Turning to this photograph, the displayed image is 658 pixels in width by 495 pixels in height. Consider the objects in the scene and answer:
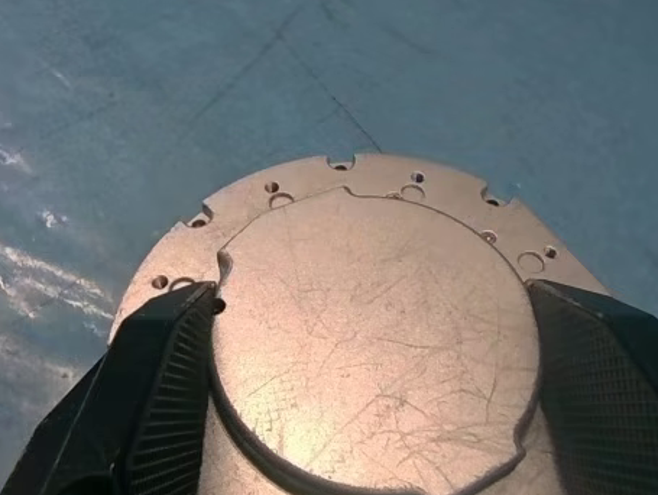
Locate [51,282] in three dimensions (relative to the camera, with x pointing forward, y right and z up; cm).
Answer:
(14.1, -7.0, -0.9)

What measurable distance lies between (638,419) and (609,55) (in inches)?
8.11

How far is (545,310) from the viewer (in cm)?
9.9

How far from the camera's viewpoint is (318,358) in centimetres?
9.4

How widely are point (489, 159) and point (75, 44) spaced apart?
0.475 feet

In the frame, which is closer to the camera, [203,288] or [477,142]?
[203,288]

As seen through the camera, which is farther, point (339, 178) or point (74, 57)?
point (74, 57)

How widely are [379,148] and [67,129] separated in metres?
0.10

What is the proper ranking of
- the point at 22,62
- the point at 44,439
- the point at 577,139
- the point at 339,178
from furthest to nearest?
the point at 577,139 → the point at 22,62 → the point at 339,178 → the point at 44,439

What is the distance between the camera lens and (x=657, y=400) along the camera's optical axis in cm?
6.9

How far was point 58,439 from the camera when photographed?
0.208 ft

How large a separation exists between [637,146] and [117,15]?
0.631ft

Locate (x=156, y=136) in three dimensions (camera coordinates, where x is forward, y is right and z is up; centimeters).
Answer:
(17.2, -5.3, 3.4)

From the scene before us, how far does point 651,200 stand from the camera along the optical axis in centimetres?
19.4

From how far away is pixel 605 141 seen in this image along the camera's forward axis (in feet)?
0.68

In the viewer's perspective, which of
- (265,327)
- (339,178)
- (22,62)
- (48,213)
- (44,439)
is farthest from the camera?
(22,62)

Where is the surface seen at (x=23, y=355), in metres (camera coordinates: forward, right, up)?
(0.130, -0.072, -0.025)

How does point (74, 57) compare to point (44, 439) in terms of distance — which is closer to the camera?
point (44, 439)

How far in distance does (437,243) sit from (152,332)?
0.06 meters

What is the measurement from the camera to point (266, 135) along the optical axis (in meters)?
0.18

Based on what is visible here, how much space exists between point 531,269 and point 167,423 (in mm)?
75

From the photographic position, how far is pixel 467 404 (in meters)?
0.09

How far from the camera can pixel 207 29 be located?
202mm
